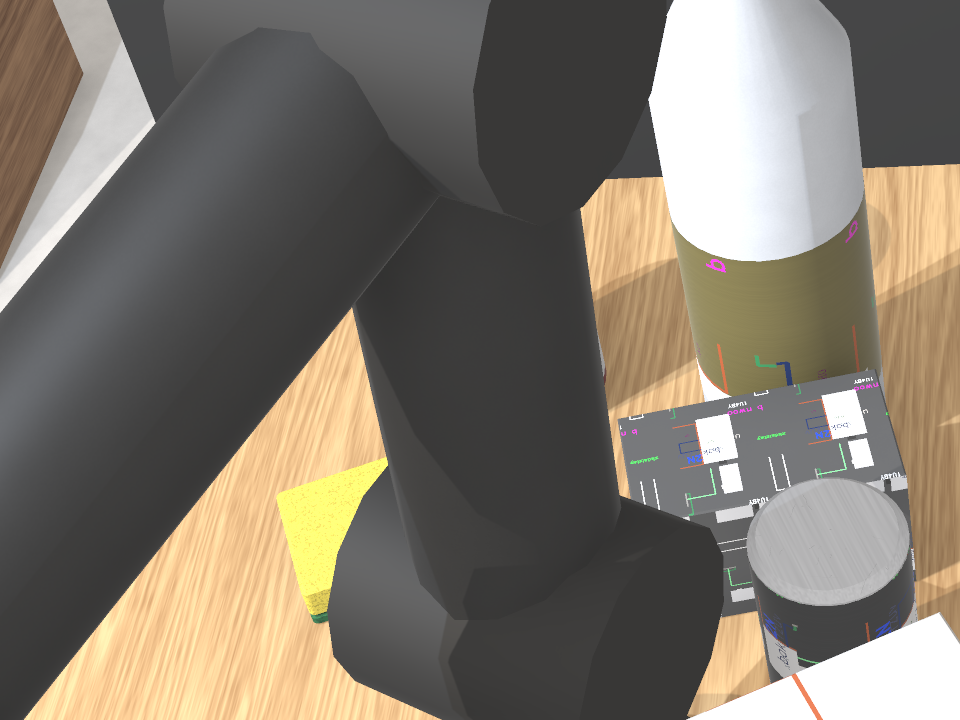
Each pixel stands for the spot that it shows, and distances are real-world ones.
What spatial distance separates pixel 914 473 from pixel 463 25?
545 millimetres

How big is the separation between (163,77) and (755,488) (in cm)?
59.9

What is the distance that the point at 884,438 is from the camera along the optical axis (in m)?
0.976

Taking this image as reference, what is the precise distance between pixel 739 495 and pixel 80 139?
1641 mm

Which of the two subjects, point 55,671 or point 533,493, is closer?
point 55,671

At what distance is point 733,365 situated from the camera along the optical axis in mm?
1017

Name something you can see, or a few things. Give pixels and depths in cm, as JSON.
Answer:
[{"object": "can", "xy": [828, 571], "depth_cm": 87.7}]

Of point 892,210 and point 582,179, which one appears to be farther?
point 892,210

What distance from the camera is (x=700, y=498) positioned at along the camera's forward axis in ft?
3.194

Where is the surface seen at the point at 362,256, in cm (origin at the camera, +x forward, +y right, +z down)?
(61.9, -3.3, -2.9)

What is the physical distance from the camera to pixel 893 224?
46.43 inches

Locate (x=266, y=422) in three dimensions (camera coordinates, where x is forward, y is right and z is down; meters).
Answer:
(1.171, -0.114, 0.033)

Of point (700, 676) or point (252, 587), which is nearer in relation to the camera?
point (700, 676)

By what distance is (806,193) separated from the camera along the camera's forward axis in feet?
3.065

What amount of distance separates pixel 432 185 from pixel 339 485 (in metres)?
0.490

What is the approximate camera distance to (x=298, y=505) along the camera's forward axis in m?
1.090

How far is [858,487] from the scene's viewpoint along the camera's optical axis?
90.4 cm

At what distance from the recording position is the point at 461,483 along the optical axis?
2.364 feet
